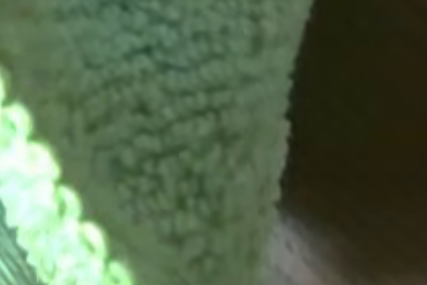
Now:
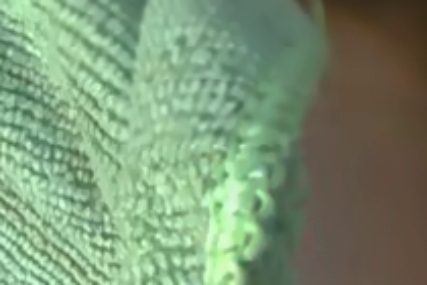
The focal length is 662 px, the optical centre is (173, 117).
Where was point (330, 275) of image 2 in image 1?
out of view
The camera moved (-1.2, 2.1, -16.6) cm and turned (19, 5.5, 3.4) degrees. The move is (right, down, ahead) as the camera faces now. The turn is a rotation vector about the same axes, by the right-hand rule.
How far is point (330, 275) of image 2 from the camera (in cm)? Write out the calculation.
Same point in image 1: out of view, so can't triangulate
Depth by eye ≈ 27.8 cm
